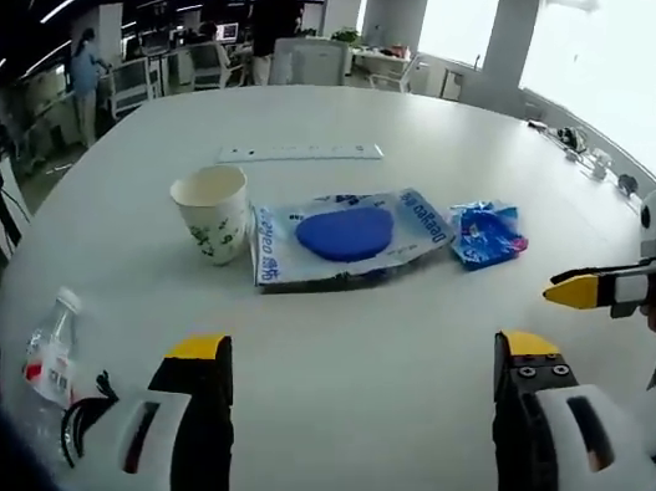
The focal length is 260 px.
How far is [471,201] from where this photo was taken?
1.207ft

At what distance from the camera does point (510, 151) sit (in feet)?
1.926

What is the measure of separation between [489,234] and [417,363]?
207 millimetres

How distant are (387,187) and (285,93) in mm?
579

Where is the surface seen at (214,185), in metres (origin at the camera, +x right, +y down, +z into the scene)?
(-0.114, -0.056, 0.240)

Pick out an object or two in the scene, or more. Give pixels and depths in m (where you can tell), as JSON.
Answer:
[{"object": "small water bottle", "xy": [49, 356]}, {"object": "blue tissue pack", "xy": [489, 233], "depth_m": 0.300}, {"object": "white round table", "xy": [367, 349], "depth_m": 0.204}, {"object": "white power strip", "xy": [298, 152], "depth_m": 0.435}, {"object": "paper cup", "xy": [210, 213], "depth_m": 0.203}, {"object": "black cable", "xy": [81, 419]}]

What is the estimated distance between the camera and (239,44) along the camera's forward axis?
7.838 ft

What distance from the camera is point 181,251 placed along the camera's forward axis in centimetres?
26.3

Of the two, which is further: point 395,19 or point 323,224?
point 395,19

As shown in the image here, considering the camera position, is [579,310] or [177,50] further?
[177,50]

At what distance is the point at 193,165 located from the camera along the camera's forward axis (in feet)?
1.280

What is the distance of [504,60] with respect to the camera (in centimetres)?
172.8

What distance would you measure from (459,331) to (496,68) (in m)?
3.022

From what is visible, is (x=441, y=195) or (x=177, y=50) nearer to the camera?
(x=441, y=195)

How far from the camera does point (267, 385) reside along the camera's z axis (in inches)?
7.02

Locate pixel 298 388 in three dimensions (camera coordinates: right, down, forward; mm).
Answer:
(-26, 109, 179)

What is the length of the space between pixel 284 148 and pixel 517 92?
262.8cm

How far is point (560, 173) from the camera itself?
54.4cm
